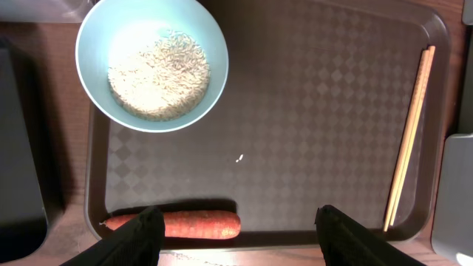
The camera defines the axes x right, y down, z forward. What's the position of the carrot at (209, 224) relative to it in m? [-0.028, 0.090, 0.235]
